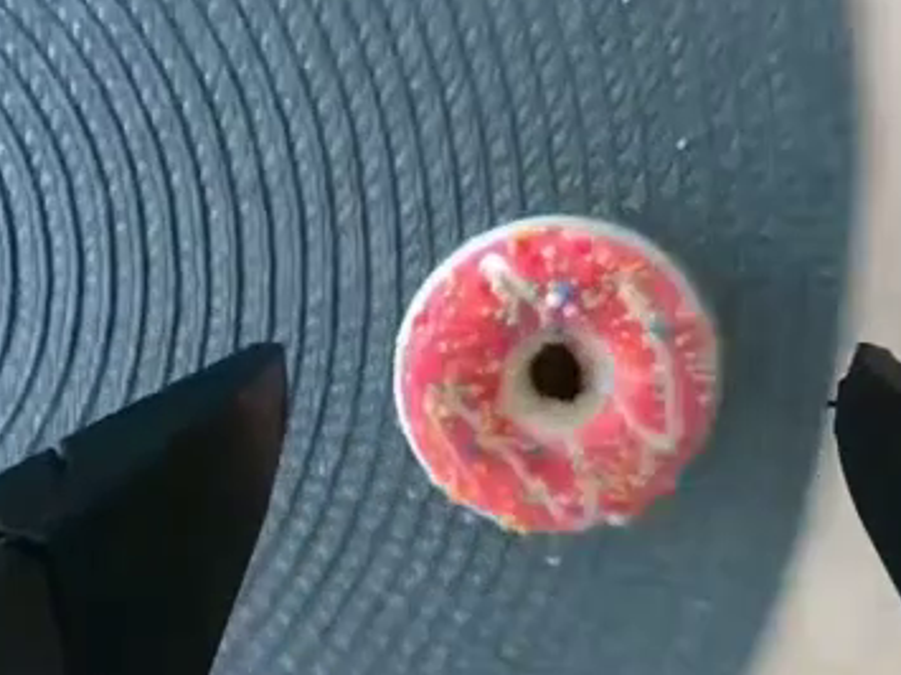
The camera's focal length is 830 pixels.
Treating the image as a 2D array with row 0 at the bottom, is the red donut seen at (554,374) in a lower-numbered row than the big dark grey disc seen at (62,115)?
yes
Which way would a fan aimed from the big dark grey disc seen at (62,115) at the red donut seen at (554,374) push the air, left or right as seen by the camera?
right
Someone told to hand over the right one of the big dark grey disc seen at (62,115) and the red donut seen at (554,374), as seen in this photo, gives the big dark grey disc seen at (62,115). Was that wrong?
yes
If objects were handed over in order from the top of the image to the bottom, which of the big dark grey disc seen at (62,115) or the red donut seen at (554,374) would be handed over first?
the big dark grey disc
